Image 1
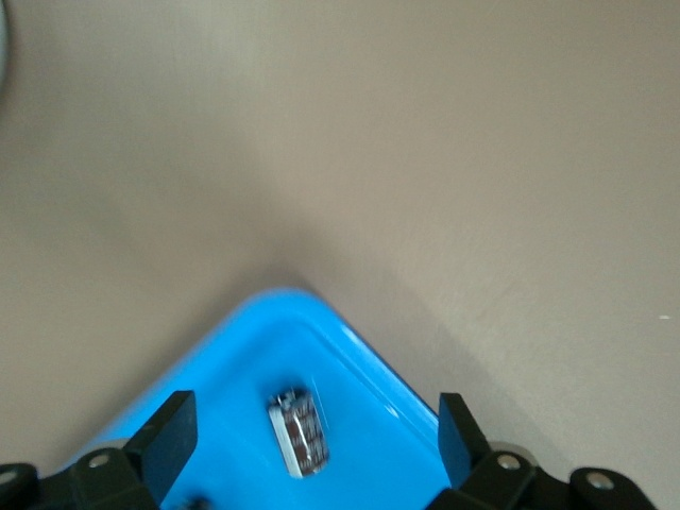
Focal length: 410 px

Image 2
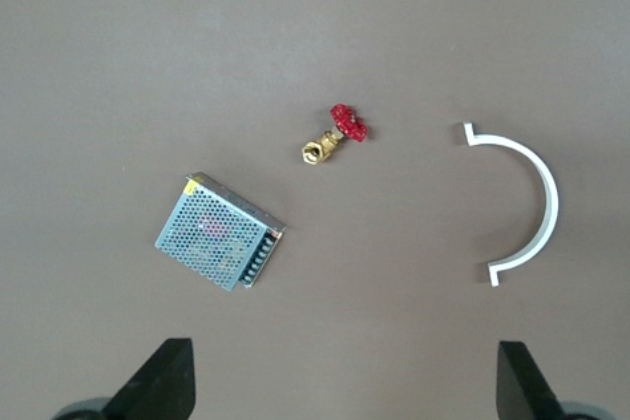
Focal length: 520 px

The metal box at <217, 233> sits 62.5cm from the camera.
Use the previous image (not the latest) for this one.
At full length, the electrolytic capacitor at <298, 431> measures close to 5.5cm.
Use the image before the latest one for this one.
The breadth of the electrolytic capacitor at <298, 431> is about 2.9cm.
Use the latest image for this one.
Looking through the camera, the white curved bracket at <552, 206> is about 59.5cm away.
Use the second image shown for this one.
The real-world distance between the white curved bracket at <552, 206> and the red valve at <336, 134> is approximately 26.3cm.
